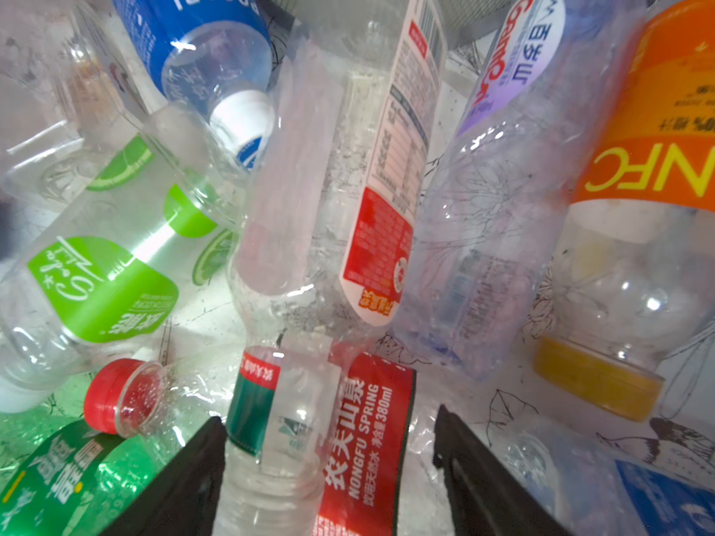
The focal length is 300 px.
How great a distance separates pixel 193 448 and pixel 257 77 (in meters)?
0.15

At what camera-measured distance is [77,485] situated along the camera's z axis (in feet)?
0.39

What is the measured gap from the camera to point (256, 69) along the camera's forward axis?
0.14 metres

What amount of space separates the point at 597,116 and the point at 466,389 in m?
0.13

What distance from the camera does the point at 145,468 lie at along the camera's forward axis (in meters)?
0.13

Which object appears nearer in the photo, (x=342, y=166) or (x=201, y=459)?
(x=201, y=459)

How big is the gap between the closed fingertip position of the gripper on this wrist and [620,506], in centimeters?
10.3

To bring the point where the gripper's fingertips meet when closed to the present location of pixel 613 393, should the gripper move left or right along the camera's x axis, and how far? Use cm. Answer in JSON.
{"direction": "right", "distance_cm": 10.8}

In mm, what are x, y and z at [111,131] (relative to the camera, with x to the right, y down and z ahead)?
(-113, -59, 128)

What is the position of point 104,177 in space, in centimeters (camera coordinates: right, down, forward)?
(-11.1, -3.7, 12.2)

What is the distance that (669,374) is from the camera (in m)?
0.17

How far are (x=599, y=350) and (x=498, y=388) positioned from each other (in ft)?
0.16

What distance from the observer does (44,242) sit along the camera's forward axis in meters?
0.12

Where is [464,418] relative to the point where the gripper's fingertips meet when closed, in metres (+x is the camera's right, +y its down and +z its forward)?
(0.063, 0.025, 0.070)

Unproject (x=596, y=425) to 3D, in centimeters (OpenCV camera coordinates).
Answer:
(12.0, 7.4, 16.6)

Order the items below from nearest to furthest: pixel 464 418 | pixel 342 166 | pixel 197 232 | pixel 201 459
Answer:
pixel 201 459 < pixel 342 166 < pixel 197 232 < pixel 464 418

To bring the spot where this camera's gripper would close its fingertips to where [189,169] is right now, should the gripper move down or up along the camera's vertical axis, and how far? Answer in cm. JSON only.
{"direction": "up", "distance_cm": 8.7}

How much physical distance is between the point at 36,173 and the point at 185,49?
3.27 inches

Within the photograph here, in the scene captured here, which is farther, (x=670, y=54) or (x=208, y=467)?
(x=670, y=54)

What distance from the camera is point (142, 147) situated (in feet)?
0.40

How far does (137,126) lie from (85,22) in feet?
0.21

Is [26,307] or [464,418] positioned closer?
[26,307]

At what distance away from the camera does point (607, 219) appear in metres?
0.13

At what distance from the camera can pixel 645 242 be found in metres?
0.13

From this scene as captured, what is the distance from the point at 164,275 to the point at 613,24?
22.0 centimetres

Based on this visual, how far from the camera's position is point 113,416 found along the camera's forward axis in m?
0.12

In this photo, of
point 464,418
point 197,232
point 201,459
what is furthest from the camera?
point 464,418
